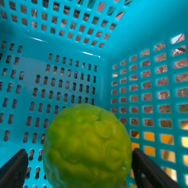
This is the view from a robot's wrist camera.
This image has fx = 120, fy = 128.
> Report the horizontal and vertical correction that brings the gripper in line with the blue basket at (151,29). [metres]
0.069 m to the right; 0.082 m up
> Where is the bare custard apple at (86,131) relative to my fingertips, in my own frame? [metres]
0.005 m to the right; 0.027 m up; 0.003 m back
